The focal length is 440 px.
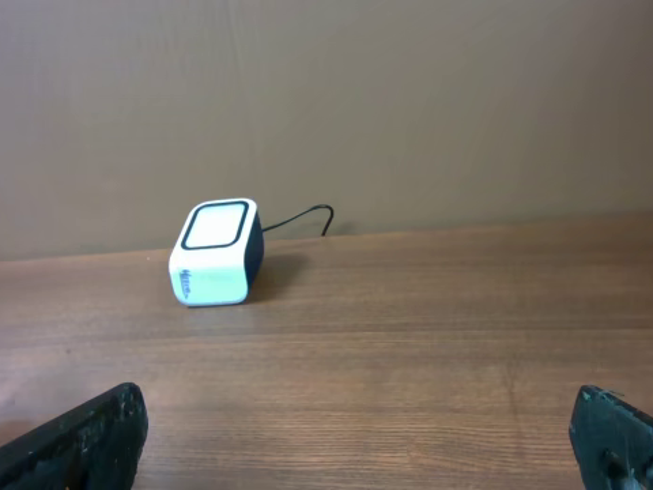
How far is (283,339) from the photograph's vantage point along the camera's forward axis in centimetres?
43.9

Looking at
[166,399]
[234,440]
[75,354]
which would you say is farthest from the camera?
[75,354]

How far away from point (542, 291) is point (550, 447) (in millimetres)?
195

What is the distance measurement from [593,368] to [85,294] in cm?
59.1

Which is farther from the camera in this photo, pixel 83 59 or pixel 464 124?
pixel 83 59

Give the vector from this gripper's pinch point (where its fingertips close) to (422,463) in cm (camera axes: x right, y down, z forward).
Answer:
(5.7, 11.0, 19.3)

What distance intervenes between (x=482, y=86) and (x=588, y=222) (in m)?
0.230

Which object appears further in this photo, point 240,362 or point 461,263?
point 461,263

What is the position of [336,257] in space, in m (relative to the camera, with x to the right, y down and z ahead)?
(0.015, 0.017, 0.581)

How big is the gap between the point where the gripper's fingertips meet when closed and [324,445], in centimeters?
24.6

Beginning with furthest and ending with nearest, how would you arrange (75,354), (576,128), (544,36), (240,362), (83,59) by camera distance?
(83,59), (576,128), (544,36), (75,354), (240,362)

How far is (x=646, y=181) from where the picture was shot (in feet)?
1.824

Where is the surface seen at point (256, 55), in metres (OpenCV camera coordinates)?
(-0.089, -0.245, 0.575)

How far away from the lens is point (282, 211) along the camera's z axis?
0.663 meters

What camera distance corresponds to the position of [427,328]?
0.417m

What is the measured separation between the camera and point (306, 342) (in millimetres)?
428

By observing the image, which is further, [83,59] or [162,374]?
[83,59]

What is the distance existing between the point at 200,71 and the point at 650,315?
0.589 metres

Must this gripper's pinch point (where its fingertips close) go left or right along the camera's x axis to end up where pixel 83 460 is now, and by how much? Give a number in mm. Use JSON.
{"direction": "left", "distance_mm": 48}

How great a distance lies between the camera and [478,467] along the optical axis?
10.91 inches

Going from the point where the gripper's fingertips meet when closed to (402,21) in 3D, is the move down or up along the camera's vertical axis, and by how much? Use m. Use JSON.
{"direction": "up", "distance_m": 0.307}

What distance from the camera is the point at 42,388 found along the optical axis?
0.431 meters

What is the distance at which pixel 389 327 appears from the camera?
1.400ft

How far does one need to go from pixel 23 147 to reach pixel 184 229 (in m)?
0.338

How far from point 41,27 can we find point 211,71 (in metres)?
0.232

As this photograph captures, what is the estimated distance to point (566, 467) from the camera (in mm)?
265

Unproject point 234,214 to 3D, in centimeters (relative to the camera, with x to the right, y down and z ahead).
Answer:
(-11.1, -3.7, 54.9)
